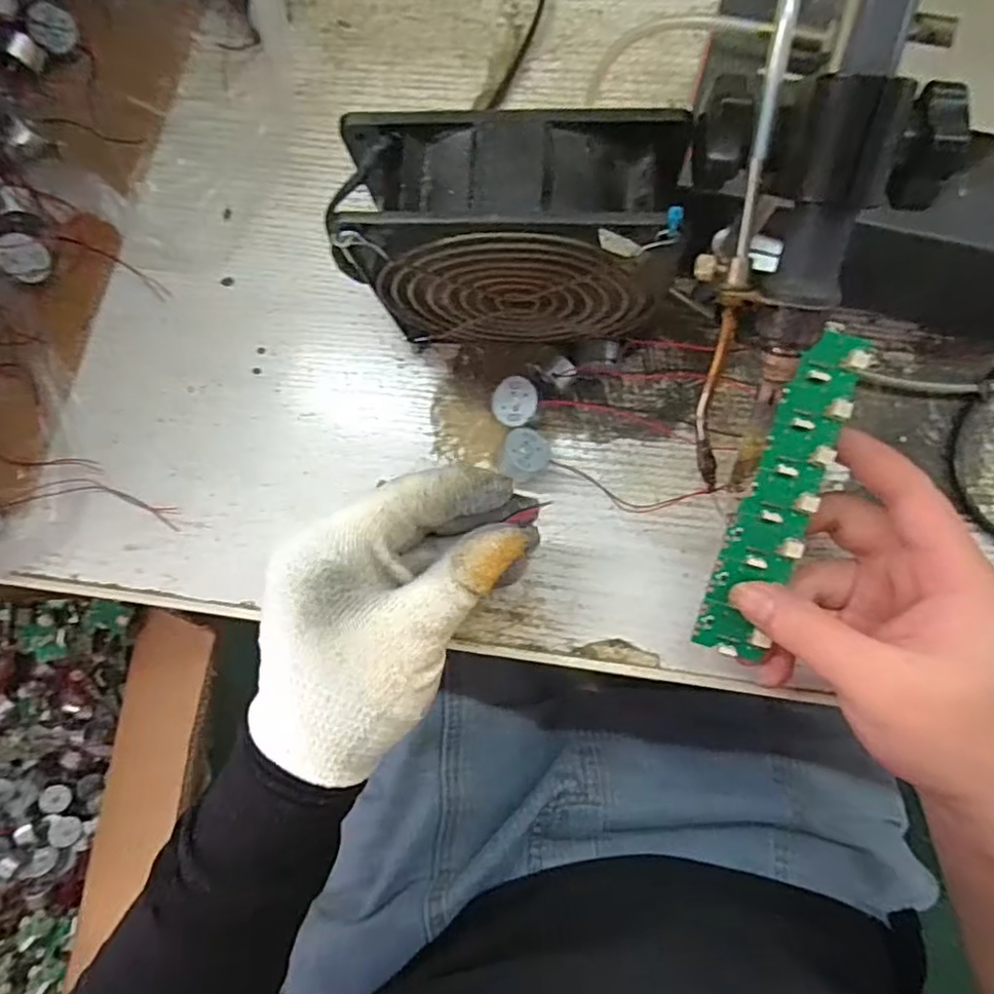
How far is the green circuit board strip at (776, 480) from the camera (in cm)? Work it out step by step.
Edges: (840, 330), (723, 655)
True size ≈ 14.2 cm
Apparent size = sqrt((840 - 723)^2 + (655 - 330)^2) = 345 px
Focal length ≈ 630 px
Distance = focal length * true size / apparent size = 630 * 14.2 / 345 = 25.9 cm
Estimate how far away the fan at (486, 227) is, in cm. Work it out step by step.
Edges: (325, 229), (682, 229)
True size ≈ 15.0 cm
Apparent size = 682 - 325 = 357 px
Distance = focal length * true size / apparent size = 630 * 15.0 / 357 = 26.5 cm
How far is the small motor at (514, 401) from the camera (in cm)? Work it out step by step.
Edges: (514, 375), (514, 428)
True size ≈ 2.6 cm
Apparent size = 428 - 375 = 53 px
Distance = focal length * true size / apparent size = 630 * 2.6 / 53 = 30.9 cm
